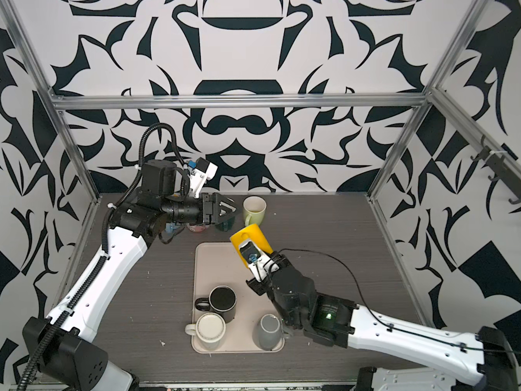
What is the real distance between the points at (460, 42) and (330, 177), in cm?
55.3
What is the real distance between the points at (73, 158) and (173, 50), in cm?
55.4
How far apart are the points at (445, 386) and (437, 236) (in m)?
0.56
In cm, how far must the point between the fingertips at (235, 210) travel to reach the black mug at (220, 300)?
29.7
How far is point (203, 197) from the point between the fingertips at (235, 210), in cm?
11.1
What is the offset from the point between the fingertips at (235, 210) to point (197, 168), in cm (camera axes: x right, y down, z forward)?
-8.5, -9.0, -4.6
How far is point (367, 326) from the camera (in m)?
0.49
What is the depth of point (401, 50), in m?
0.85
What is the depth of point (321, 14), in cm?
78.2
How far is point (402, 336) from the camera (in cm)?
46.9
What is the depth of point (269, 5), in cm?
76.7
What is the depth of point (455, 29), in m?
0.82
